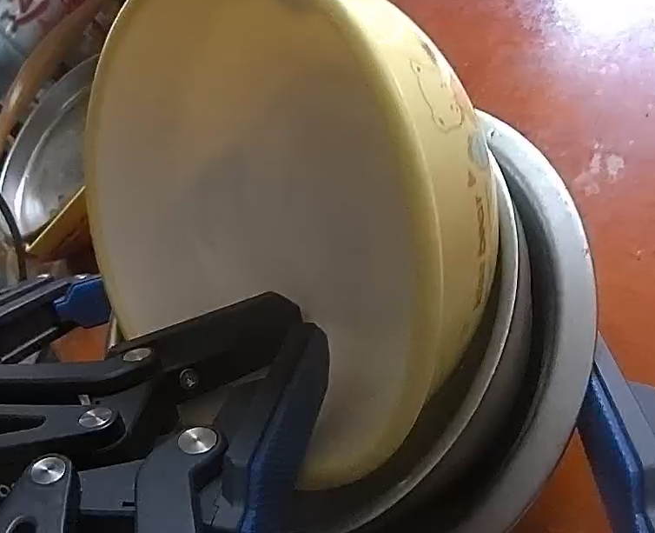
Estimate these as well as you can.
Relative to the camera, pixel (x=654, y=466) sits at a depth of 2.6 inches.
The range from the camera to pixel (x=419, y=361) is 3.3 inches.
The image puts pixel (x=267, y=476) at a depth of 3.2 inches.
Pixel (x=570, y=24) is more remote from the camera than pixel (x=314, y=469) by 3.5 inches.
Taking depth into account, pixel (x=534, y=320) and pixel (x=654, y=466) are 1.5 inches apart.
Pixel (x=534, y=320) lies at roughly 3.9 inches from the camera.
